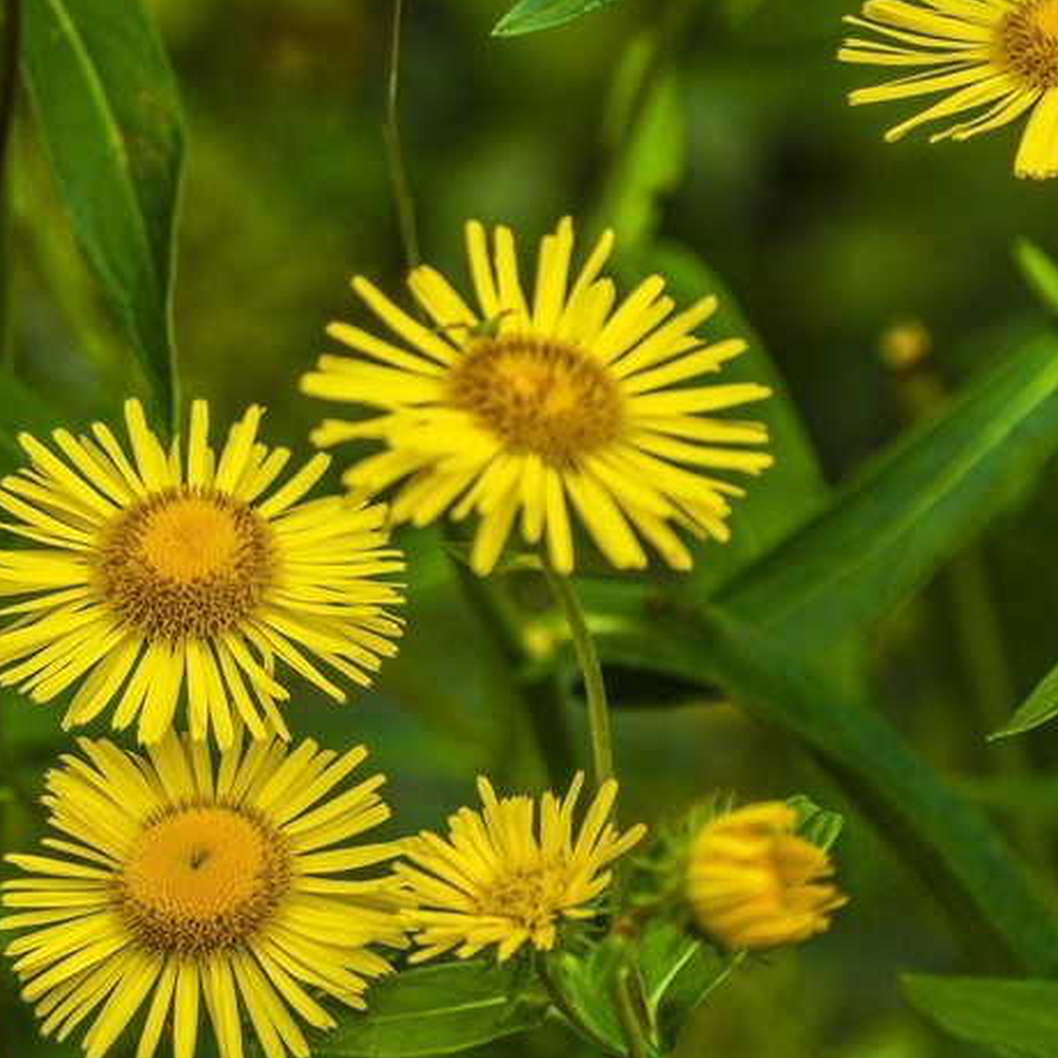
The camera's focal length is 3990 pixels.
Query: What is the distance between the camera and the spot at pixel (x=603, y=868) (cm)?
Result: Roughly 27.5cm.
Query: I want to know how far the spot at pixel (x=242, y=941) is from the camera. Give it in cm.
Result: Estimated at 27.8cm.
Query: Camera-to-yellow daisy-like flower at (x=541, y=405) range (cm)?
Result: Its depth is about 26.9cm.
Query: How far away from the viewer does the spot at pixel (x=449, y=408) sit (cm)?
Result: Maybe 26.9cm.
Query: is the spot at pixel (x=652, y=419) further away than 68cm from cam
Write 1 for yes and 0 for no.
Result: 0
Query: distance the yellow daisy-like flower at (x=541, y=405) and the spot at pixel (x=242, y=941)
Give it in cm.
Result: Approximately 4.4cm.
